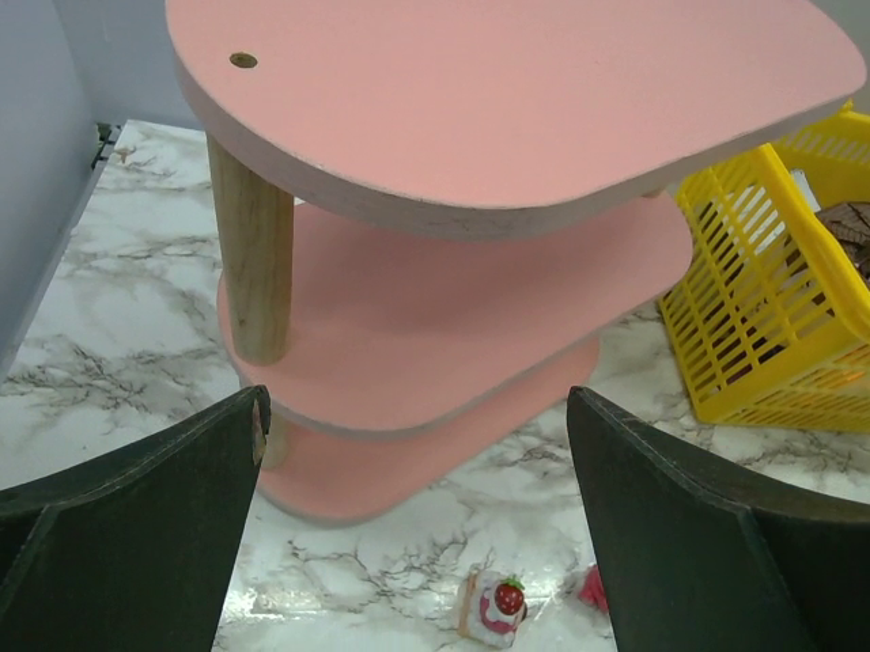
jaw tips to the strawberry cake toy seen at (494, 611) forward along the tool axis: 0.8cm
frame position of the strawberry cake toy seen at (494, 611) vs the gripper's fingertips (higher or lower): Lower
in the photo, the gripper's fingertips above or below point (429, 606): Above
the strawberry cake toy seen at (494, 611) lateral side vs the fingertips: Right
